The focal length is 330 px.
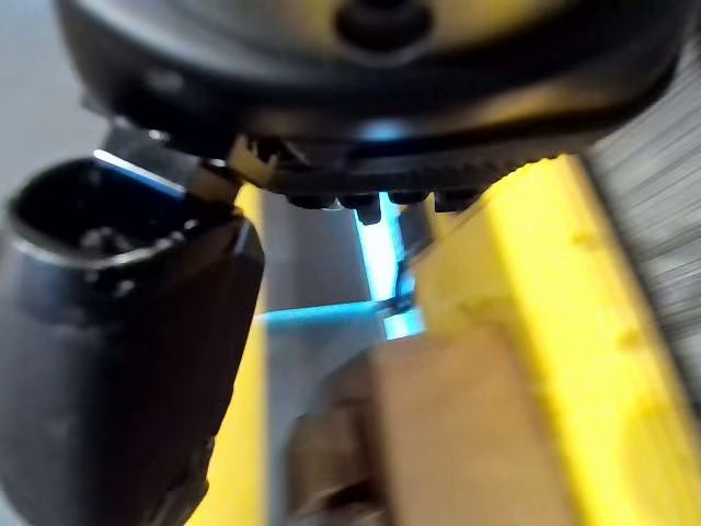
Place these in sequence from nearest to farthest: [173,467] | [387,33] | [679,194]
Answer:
[387,33] → [173,467] → [679,194]

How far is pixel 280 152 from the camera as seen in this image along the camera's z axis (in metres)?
0.063

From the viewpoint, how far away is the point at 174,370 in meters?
0.064

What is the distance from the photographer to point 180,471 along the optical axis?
78 millimetres

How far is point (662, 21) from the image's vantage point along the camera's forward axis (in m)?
0.043

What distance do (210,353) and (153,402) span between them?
14 millimetres

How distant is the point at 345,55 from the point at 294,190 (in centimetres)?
3.8

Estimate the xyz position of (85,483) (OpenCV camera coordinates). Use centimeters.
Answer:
(-4.9, 3.8, 5.9)

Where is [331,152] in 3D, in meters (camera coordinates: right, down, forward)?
(-0.005, -0.021, 0.061)

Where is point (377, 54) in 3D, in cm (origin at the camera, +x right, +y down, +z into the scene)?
(0.3, -2.8, 4.3)

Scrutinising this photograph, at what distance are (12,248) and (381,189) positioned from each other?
6.5 centimetres

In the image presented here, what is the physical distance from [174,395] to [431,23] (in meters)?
0.077

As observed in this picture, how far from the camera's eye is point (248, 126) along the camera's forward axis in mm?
51

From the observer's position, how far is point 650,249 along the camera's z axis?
22.45 inches

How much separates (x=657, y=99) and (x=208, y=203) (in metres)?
0.080

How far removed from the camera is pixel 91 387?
0.052 metres

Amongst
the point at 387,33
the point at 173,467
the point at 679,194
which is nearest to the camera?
the point at 387,33

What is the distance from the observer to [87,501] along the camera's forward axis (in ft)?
0.198

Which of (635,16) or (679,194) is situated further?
(679,194)

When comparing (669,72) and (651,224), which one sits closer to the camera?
(669,72)

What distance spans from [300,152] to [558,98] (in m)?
0.042

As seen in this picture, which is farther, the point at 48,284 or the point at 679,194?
the point at 679,194

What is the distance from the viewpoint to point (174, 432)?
0.072 m
